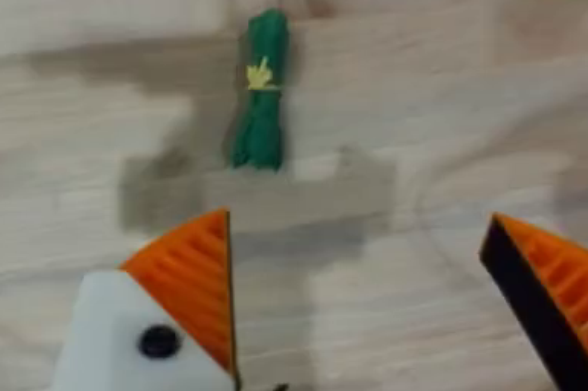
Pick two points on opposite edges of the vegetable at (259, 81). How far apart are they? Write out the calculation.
Real span ≈ 9.8 cm
Edge pixels: (255, 168), (264, 10)
Span in pixels = √((264 − 255)² + (168 − 10)²) = 158 px
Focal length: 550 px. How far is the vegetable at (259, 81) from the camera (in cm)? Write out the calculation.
Distance = focal length × real span / span in pixels = 550 × 9.8 / 158 = 34.1 cm
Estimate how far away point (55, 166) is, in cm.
36.4
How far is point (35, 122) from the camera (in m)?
0.36
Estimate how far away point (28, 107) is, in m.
0.36
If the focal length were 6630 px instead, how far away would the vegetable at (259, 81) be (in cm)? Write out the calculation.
Distance = focal length × real span / span in pixels = 6630 × 9.8 / 158 = 411.2 cm
